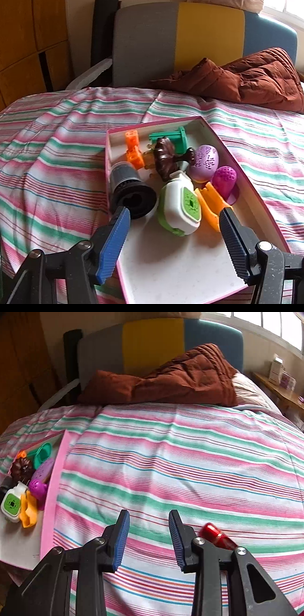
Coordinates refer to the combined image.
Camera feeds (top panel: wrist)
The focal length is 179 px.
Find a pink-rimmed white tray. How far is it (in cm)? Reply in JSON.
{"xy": [175, 273], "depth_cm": 17.4}
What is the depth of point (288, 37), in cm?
70.3
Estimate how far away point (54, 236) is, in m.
0.192
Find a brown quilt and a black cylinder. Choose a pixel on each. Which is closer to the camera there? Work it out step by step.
Brown quilt: at (256, 82), depth ≈ 46.0 cm
Black cylinder: at (132, 192), depth ≈ 19.6 cm
Compare the depths: 19.6 < 46.0
Answer: black cylinder
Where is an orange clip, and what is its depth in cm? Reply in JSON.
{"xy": [212, 206], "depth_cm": 21.9}
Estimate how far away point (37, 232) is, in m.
0.189
